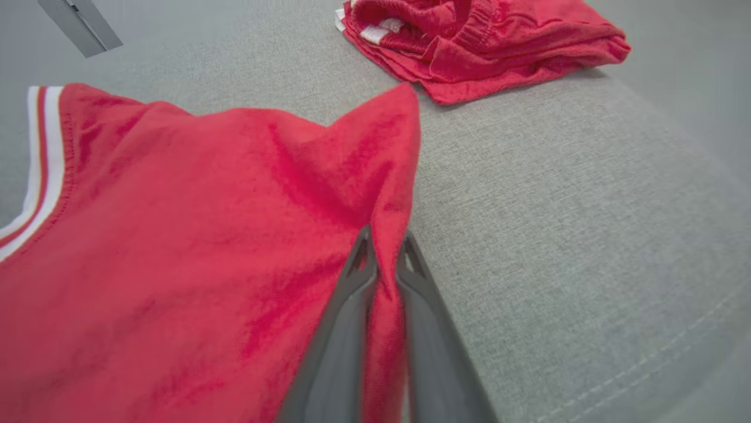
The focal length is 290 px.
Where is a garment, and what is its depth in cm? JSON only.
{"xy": [470, 47], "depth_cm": 17.4}
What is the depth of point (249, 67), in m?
0.226
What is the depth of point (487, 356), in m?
0.109
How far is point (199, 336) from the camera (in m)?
0.098
